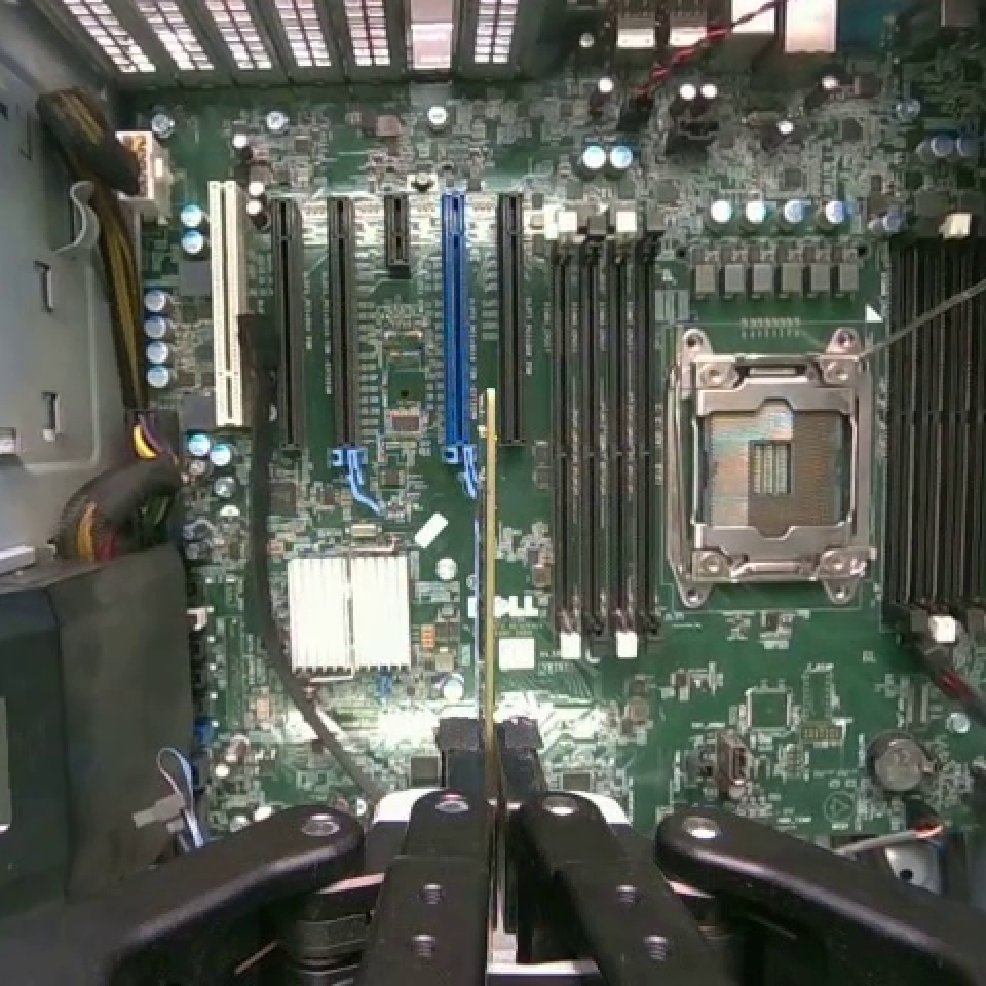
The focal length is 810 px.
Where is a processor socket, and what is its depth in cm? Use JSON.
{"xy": [771, 432], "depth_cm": 29.8}
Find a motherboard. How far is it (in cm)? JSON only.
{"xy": [621, 487], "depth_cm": 30.0}
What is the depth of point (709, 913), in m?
0.095
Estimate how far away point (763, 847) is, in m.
0.096
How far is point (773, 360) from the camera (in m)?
0.296
